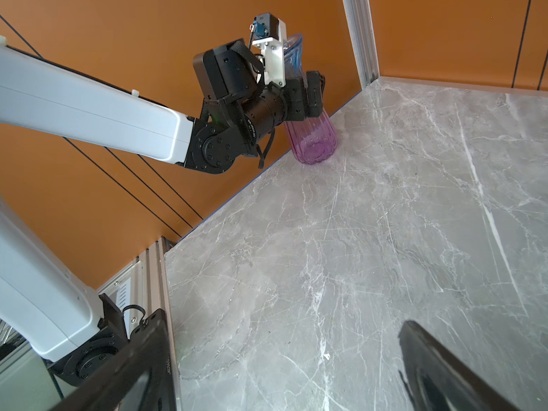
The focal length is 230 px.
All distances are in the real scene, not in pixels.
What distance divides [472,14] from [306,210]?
1.485ft

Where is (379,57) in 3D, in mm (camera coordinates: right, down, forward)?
(293, -386, 630)

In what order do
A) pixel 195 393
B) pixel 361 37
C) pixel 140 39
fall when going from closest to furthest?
pixel 195 393
pixel 140 39
pixel 361 37

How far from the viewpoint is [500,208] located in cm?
29.1

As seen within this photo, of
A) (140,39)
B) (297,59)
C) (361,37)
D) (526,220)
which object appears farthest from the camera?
(361,37)

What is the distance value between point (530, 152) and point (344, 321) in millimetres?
343

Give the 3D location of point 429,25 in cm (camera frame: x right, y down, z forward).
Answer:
(33.1, -35.8, 47.5)

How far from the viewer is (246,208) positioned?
21.28 inches

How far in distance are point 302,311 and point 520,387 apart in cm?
21.9

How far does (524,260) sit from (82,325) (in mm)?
500

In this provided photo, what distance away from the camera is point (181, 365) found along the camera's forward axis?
37.3cm

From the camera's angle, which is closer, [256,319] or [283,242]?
[256,319]

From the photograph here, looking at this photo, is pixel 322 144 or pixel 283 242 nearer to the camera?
pixel 283 242

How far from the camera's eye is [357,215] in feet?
1.27

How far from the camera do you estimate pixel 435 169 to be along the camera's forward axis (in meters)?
0.37

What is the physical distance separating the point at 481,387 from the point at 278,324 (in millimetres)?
304

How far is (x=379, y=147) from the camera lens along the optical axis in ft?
1.51

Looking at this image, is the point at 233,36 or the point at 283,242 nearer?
the point at 283,242

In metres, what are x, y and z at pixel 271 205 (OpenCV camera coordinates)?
(-0.005, 0.000, 0.504)

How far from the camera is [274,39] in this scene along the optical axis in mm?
344

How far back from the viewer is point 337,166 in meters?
0.48

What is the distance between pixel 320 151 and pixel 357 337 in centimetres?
35.3

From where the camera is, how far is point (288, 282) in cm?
37.3
